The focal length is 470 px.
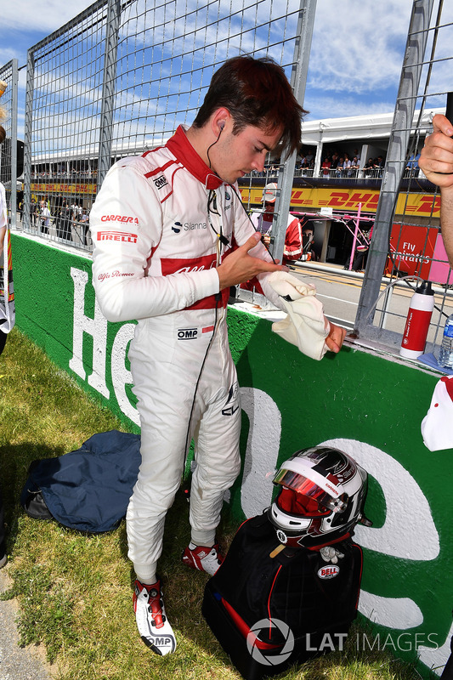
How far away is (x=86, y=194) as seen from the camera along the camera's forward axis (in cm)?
473

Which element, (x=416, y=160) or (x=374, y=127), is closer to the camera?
(x=416, y=160)

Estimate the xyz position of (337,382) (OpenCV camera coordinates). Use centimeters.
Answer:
(52, 20, 218)

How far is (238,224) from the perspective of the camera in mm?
2277

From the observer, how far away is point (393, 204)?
2016mm

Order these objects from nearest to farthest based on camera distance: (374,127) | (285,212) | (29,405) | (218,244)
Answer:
(218,244), (285,212), (29,405), (374,127)

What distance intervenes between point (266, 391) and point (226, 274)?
99cm

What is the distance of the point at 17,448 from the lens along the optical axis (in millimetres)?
3443

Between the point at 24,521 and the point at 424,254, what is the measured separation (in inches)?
103

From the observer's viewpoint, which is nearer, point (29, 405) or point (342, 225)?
point (29, 405)

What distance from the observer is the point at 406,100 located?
1.93 metres

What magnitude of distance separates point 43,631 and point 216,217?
199 cm

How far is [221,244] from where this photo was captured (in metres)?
1.99

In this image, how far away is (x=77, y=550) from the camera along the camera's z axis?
2.62 metres

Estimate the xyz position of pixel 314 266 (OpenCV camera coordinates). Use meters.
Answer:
(3.88, -3.26, 20.80)

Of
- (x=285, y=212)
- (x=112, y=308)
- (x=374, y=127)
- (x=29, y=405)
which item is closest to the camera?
(x=112, y=308)

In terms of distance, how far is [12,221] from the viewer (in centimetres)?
664

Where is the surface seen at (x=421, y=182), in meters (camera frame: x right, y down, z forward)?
(0.77, -0.63, 1.87)

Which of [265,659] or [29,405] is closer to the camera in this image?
[265,659]

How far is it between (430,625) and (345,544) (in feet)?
1.52

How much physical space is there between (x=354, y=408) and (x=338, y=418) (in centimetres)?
12

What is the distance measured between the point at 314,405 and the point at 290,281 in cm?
67

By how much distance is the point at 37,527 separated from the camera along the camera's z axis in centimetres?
275
